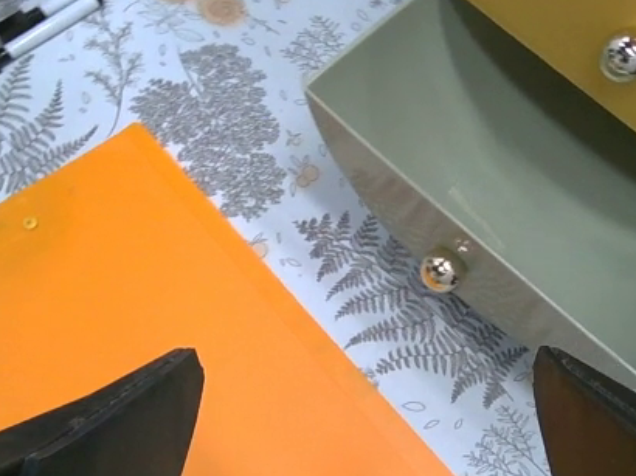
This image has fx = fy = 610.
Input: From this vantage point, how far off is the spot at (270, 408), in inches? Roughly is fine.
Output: Around 13 inches.
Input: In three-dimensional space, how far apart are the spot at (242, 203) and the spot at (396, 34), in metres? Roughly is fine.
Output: Looks like 0.13 metres.
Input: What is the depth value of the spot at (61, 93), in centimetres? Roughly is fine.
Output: It's 41 centimetres away.
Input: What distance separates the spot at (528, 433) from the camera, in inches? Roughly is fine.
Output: Its depth is about 13 inches.
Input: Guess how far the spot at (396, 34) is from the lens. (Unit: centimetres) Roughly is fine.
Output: About 32 centimetres.
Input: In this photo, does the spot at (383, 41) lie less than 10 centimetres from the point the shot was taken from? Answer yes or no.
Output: no
